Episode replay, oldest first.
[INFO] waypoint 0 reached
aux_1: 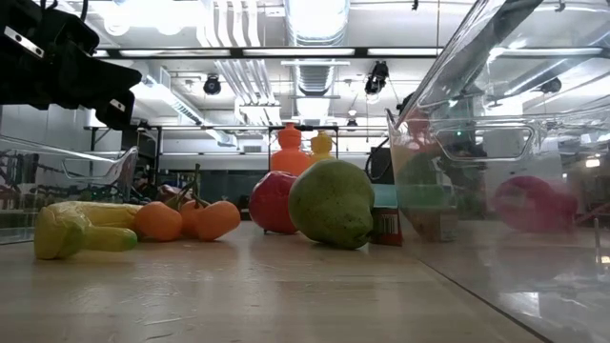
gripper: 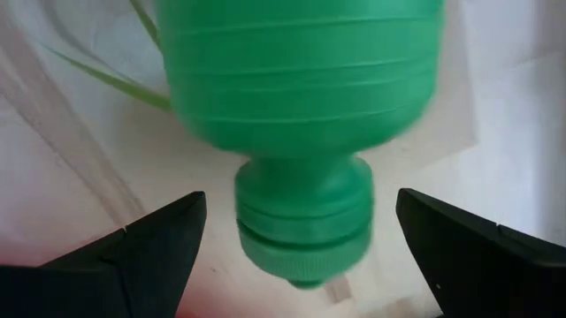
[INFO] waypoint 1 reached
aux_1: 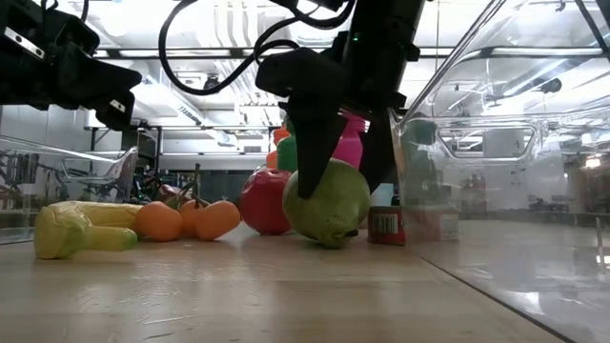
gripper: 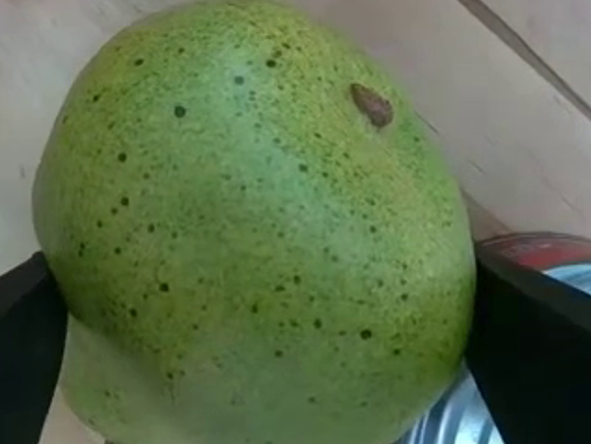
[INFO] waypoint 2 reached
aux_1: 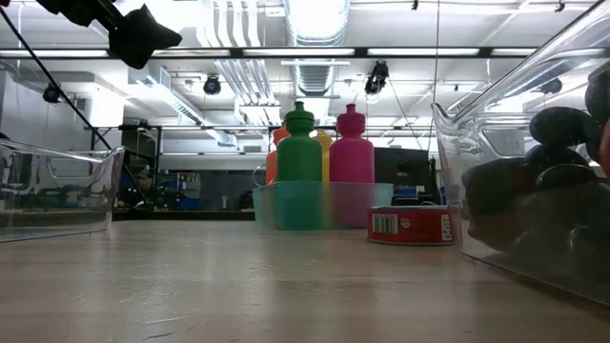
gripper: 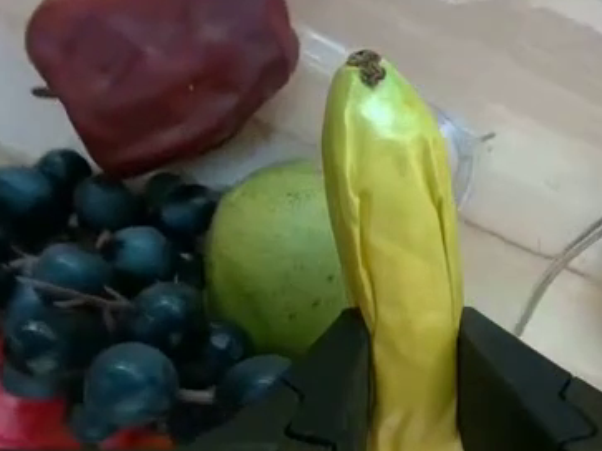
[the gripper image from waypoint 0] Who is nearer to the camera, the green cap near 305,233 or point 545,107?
The green cap near 305,233 sits closer.
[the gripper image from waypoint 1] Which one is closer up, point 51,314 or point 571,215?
Point 51,314, by the look of it.
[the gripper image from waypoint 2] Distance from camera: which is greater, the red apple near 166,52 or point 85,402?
Probably the red apple near 166,52.
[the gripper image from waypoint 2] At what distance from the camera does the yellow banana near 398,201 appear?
About 0.087 meters from the camera.
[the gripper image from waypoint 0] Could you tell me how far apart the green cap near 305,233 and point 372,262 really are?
About 0.112 meters, straight-line.
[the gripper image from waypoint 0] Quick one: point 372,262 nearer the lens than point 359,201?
no
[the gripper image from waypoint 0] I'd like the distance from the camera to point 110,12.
Close to 0.105 meters.
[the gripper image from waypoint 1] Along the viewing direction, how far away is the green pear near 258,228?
Roughly 0.078 meters from the viewpoint.
